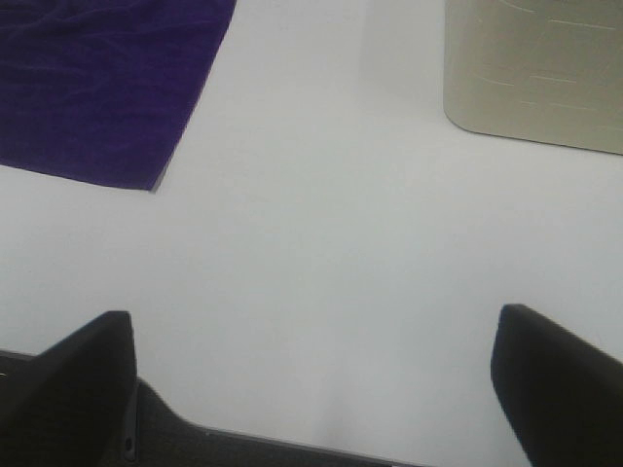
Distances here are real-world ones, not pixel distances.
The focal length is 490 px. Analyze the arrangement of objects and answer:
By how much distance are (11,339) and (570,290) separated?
410 millimetres

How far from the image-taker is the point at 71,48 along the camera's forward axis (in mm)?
472

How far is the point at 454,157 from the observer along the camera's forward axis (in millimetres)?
452

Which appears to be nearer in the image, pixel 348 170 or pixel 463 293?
pixel 463 293

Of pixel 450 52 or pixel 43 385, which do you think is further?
pixel 450 52

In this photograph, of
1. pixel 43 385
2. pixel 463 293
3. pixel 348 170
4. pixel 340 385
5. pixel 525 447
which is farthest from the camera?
pixel 348 170

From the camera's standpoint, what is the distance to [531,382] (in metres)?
0.10

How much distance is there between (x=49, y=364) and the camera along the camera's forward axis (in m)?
0.09

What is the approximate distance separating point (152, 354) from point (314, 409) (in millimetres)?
117

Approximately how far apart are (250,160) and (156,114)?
4.05 inches

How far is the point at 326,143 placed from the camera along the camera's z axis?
451 mm

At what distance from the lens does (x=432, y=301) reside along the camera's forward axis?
14.59 inches

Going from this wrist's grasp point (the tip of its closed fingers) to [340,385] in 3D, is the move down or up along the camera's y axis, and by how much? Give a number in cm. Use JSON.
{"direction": "down", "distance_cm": 8.4}

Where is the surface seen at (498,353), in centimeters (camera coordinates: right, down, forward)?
(4.5, 3.3, 11.9)

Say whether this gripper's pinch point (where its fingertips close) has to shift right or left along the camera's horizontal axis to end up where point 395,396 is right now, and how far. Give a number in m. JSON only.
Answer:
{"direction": "right", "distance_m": 0.057}

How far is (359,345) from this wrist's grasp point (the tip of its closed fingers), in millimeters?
238

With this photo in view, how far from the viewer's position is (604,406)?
79 millimetres

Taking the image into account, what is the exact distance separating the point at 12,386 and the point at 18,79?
471 mm

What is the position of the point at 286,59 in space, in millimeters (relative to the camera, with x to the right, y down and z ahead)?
(-26, -165, 512)

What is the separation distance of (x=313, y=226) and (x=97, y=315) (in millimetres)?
174

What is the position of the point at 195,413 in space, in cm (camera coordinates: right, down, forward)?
(-7.5, 12.8, 31.7)

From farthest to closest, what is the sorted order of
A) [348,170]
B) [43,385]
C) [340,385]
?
1. [348,170]
2. [340,385]
3. [43,385]

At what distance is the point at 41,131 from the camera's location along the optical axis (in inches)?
17.15

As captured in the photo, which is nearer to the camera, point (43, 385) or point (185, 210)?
point (43, 385)

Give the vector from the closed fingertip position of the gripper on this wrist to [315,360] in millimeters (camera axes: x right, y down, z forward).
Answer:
(3, 69, 220)

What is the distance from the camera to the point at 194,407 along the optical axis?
319 millimetres

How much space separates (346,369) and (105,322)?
0.26 meters
